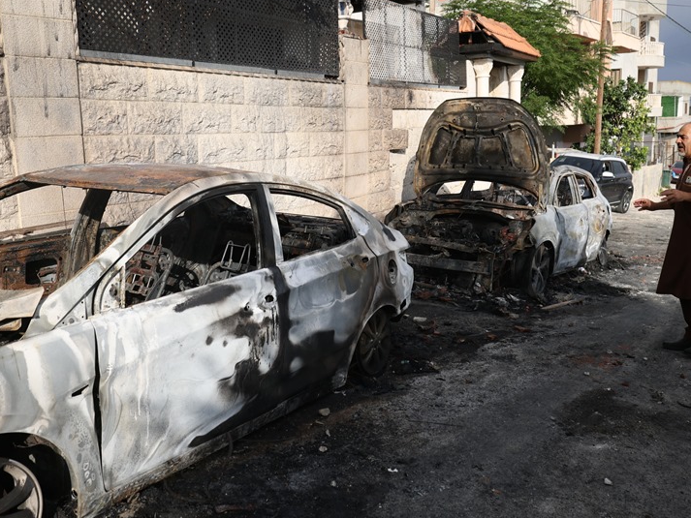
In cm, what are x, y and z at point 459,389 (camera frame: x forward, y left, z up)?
(552, -92, -105)

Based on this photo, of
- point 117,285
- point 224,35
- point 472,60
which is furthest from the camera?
point 472,60

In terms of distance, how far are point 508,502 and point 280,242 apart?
2.03 m

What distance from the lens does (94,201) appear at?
15.6 ft

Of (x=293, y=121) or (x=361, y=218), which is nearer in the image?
(x=361, y=218)

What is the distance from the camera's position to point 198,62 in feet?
27.9

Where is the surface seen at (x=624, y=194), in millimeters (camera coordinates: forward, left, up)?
(18866, -7738, 1801)

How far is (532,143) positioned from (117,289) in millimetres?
6370

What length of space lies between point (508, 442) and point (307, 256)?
183cm

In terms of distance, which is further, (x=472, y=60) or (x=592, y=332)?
(x=472, y=60)

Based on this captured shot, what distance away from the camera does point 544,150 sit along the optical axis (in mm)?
8784

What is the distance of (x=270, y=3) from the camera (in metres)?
9.62

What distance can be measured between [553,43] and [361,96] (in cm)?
1272

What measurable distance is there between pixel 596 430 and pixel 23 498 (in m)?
3.61

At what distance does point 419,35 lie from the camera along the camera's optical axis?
13367 millimetres

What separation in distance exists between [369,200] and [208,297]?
8427 mm

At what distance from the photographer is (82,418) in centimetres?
317

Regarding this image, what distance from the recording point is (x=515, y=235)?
8.09 meters

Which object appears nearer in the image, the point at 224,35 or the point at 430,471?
the point at 430,471

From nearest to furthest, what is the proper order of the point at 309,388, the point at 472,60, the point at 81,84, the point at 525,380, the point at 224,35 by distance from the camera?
the point at 309,388, the point at 525,380, the point at 81,84, the point at 224,35, the point at 472,60

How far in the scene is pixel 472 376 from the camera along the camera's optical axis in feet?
19.2

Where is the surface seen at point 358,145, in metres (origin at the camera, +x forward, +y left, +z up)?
(11.45, -0.21, 1.90)

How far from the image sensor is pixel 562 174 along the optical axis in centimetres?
935
